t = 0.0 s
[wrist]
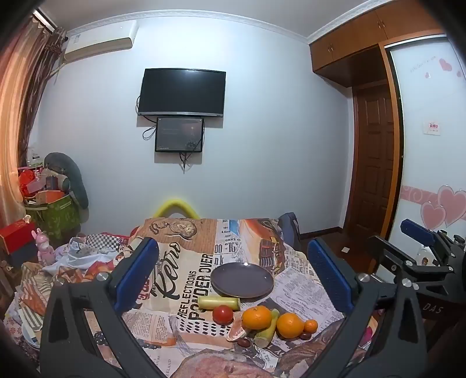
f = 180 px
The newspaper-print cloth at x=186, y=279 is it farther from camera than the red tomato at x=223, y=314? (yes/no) yes
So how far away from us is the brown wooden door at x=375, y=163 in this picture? The depth is 1.6 metres.
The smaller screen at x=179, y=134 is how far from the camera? Around 1.4 metres.
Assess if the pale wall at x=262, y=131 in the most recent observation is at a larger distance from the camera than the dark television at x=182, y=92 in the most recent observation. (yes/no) yes
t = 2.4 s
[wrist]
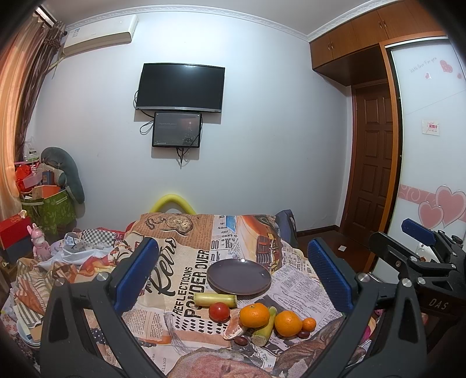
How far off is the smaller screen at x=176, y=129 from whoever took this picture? 1.3 metres.
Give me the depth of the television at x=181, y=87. Roughly 1.3 metres.
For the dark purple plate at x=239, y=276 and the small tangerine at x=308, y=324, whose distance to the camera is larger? The dark purple plate is deeper.
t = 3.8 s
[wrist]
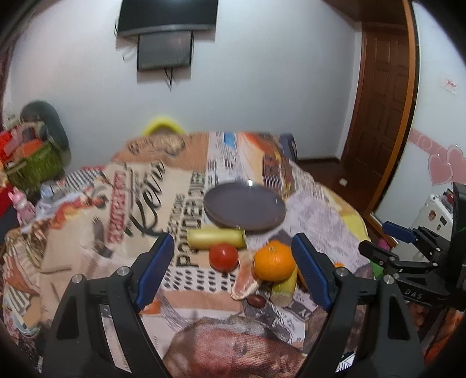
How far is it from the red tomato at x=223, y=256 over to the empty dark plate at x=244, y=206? I'd say 0.2 metres.
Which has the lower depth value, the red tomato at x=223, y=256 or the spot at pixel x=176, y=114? Going with the red tomato at x=223, y=256.
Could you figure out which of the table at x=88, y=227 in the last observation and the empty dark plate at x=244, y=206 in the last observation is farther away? The empty dark plate, it's more distant.
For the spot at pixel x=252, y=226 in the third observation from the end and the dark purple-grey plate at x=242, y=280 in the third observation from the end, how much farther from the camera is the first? By about 0.3 metres.
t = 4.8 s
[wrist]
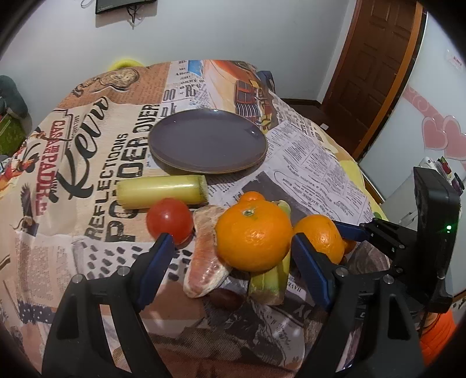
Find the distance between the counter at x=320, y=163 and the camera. About 0.3 metres from the camera.
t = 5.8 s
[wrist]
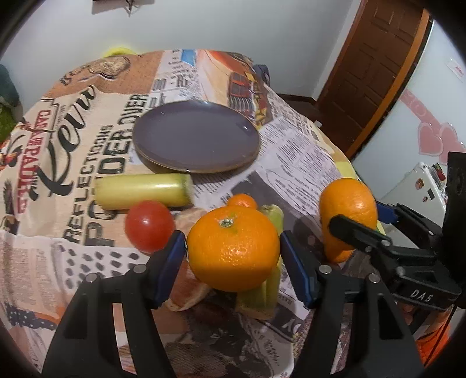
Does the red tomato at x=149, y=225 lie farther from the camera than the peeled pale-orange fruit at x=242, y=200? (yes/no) no
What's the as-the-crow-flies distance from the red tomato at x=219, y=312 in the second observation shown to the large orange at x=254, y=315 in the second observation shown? Close to 0.1 metres.
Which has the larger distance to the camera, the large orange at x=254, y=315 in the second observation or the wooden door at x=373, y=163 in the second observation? The wooden door is the farther one.
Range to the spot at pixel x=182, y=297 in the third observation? 0.2 metres.
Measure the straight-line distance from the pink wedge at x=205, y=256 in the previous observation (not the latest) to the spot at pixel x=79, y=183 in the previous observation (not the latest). About 0.2 metres, straight-line.
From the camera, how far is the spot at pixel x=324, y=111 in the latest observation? Roughly 1.8 metres.
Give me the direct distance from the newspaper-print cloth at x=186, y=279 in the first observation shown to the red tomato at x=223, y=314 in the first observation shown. Just about 0.2 metres.
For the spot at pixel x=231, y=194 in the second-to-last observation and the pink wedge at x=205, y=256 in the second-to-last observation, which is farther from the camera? The spot at pixel x=231, y=194 in the second-to-last observation is more distant.
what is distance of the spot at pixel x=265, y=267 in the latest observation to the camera The depth is 0.1 metres.
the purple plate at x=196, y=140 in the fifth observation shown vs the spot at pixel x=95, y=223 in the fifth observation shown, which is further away The purple plate at x=196, y=140 in the fifth observation shown, it's more distant.
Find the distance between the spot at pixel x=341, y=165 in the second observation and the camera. 2.0 metres, roughly.
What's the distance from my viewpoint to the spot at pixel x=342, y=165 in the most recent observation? 0.3 metres, roughly.
